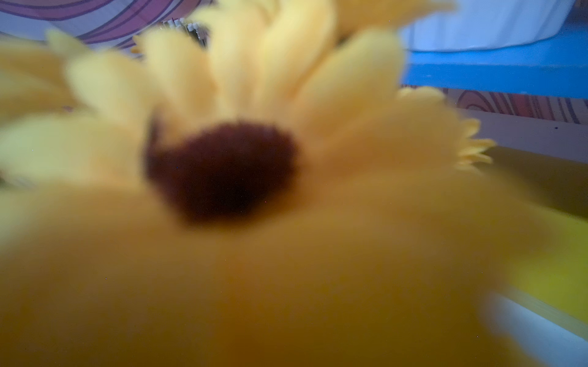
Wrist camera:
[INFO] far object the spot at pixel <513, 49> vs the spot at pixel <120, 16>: the spot at pixel <120, 16>
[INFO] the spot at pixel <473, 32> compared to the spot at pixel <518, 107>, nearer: the spot at pixel <473, 32>
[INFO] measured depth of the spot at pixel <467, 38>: 12.3 centimeters
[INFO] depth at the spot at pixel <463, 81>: 11.7 centimeters
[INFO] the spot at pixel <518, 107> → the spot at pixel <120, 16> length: 77.6 centimeters
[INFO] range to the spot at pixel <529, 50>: 11.3 centimeters
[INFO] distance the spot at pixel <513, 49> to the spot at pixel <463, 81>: 3.5 centimeters
